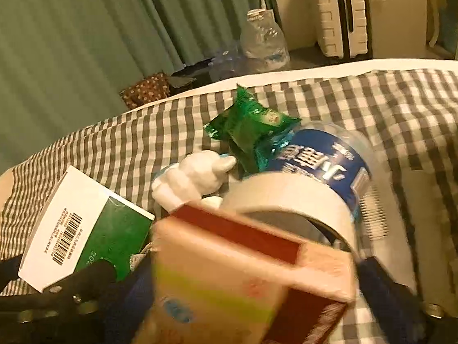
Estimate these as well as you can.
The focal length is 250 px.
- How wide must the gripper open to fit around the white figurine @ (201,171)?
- 3 cm
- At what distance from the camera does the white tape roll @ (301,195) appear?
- 12 cm
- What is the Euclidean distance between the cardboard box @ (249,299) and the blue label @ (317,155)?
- 9 cm
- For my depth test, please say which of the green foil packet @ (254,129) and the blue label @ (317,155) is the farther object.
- the green foil packet
